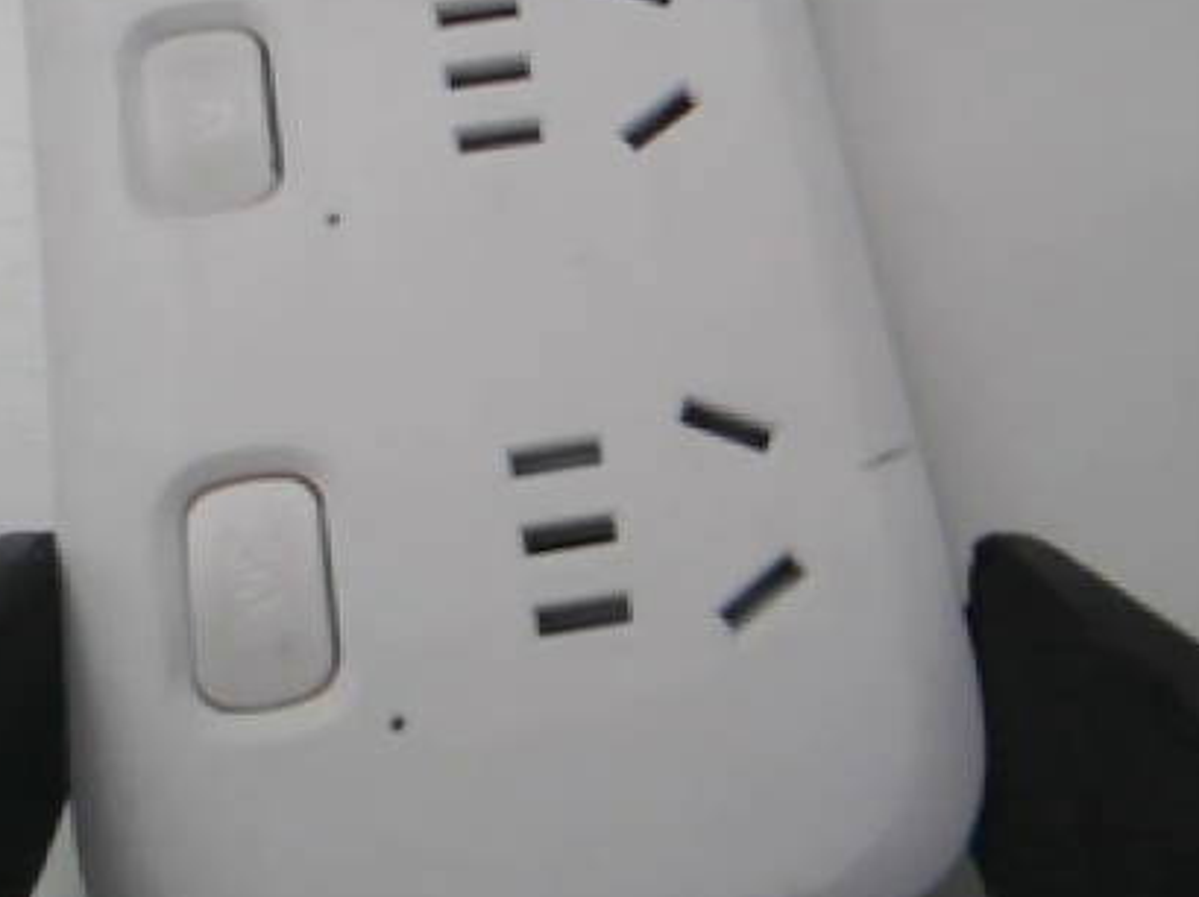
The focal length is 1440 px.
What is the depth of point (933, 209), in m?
0.15
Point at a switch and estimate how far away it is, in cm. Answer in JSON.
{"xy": [265, 640], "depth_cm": 10.8}
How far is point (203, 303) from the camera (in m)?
0.12
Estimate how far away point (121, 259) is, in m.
0.12
